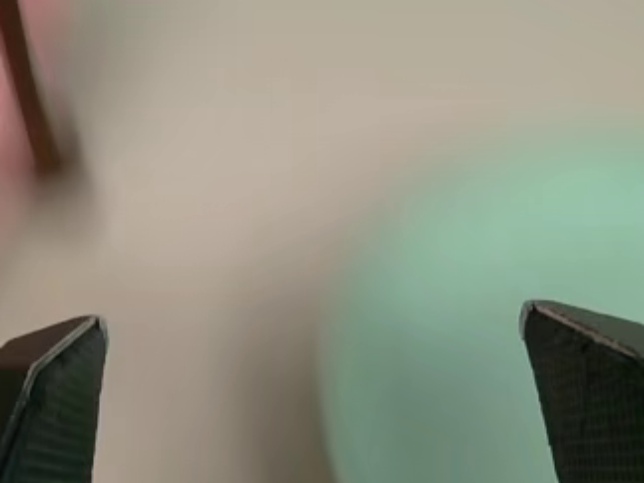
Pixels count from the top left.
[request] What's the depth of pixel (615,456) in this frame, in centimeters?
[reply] approximately 8.1 centimeters
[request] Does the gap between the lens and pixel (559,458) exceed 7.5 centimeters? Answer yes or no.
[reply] yes
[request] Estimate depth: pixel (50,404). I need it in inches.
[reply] approximately 2.9 inches
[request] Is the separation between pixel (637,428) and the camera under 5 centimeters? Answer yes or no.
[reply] no
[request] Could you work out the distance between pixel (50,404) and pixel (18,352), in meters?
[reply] approximately 0.010 meters
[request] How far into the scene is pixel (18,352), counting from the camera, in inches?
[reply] approximately 3.2 inches
